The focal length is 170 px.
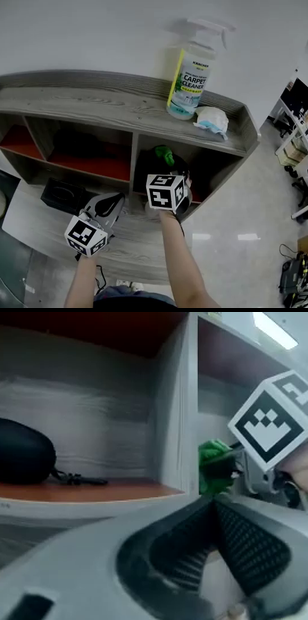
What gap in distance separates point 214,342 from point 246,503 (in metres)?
0.23

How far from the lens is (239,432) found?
0.16 metres

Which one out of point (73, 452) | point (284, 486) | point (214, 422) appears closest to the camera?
point (284, 486)

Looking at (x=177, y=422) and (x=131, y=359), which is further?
(x=131, y=359)

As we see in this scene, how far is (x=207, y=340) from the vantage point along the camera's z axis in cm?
19.5

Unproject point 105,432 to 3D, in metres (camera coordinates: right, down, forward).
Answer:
(-0.073, -0.046, 0.257)

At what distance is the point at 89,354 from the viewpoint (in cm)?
23.6

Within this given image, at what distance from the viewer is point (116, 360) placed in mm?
251

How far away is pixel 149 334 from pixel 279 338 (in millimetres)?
2199

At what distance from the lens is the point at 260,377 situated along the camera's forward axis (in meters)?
0.28

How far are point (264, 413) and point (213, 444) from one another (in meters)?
0.14

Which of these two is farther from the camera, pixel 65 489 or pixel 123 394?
pixel 123 394

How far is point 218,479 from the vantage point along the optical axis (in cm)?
25.5

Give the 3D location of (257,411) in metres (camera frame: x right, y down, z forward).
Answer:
(0.094, -0.047, 0.132)

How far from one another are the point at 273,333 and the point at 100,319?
2133 mm

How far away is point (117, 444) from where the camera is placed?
26.3 cm

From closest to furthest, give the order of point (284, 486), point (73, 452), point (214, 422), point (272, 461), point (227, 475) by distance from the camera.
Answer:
point (272, 461)
point (284, 486)
point (227, 475)
point (73, 452)
point (214, 422)

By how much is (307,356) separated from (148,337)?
370.4 cm

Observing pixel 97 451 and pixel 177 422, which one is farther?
pixel 97 451

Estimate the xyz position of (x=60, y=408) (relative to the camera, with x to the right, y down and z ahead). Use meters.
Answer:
(-0.135, -0.073, 0.234)

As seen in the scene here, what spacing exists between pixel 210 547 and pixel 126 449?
0.629 feet

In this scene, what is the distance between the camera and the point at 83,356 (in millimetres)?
234

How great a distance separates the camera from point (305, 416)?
9.8cm
